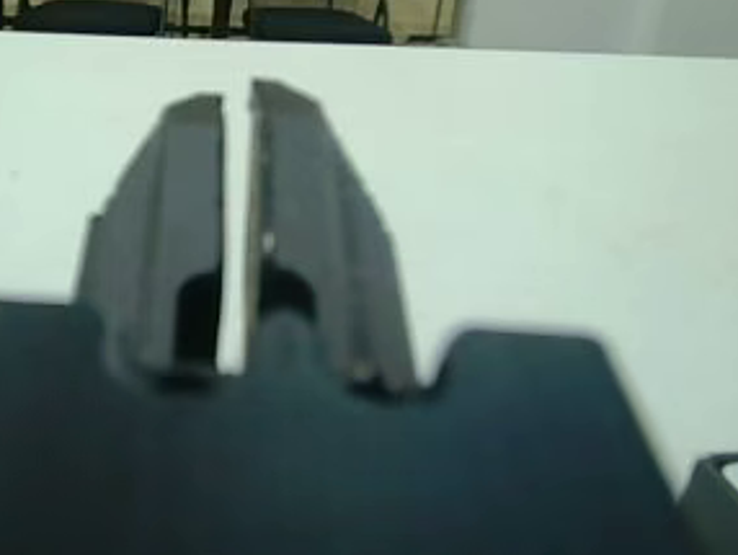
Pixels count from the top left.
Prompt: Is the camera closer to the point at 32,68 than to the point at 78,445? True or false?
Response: false

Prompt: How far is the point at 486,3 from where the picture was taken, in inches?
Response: 107.4

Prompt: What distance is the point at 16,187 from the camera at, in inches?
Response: 13.3

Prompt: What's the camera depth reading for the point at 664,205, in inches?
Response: 16.6

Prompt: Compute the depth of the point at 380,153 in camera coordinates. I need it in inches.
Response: 17.4

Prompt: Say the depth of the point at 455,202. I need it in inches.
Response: 15.5

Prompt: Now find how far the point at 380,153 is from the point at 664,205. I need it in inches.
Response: 5.8

